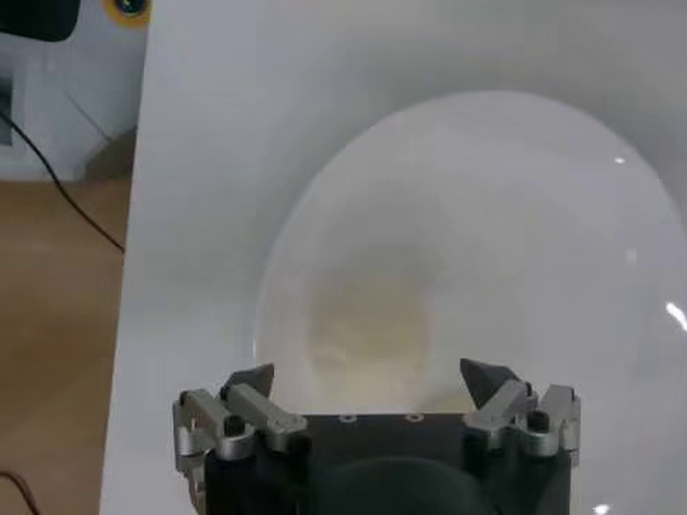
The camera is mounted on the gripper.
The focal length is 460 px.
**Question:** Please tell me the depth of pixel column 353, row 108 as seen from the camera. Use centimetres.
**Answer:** The depth is 30.1 centimetres.

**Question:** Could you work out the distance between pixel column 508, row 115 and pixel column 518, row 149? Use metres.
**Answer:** Around 0.024 metres.

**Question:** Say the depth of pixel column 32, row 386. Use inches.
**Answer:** I'd say 38.3 inches.

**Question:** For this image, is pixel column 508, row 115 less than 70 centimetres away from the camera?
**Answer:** yes

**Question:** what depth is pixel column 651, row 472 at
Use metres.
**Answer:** Somewhere near 0.343 metres.

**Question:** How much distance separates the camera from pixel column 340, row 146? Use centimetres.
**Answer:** About 30.1 centimetres.

